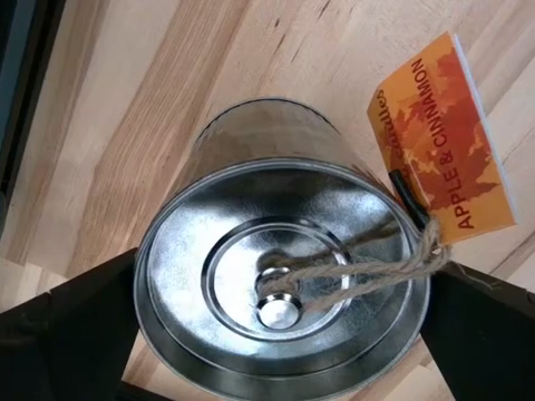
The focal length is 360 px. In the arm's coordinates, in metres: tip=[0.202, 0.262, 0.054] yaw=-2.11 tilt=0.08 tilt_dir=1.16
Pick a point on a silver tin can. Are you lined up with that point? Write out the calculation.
Silver tin can: at (280, 198)
Where the gripper would land: (278, 266)
Gap right in the image: about 0.000 m
Gap up in the image: about 0.028 m
Image right, in the arm's axes = (cos(yaw), sin(yaw)) = (cos(-2.11), sin(-2.11)) = (-0.513, -0.858)
Image up, in the arm's axes = (-sin(yaw), cos(yaw)) = (0.858, -0.513)
Move = gap right * image right + gap up * image up = 0.000 * (-0.513, -0.858) + 0.028 * (0.858, -0.513) = (0.024, -0.014) m
New position = tip + move = (0.202, 0.262) + (0.024, -0.014) = (0.226, 0.248) m
Length of the move = sqrt(0.024^2 + (-0.014)^2) = 0.028 m
Lined up (within 0.02 m)? 0.028 >= 0.02, so no
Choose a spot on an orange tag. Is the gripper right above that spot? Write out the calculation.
Orange tag: at (426, 115)
Where the gripper would land: (278, 266)
Gap right in the image: about 0.035 m
Gap up in the image: about 0.045 m
Image right, in the arm's axes = (cos(yaw), sin(yaw)) = (cos(-2.11), sin(-2.11)) = (-0.513, -0.858)
Image up, in the arm's axes = (-sin(yaw), cos(yaw)) = (0.858, -0.513)
Move = gap right * image right + gap up * image up = 0.035 * (-0.513, -0.858) + 0.045 * (0.858, -0.513) = (0.021, -0.053) m
New position = tip + move = (0.202, 0.262) + (0.021, -0.053) = (0.223, 0.209) m
Length of the move = sqrt(0.021^2 + (-0.053)^2) = 0.057 m
Lined up (within 0.02 m)? 0.057 >= 0.02, so no
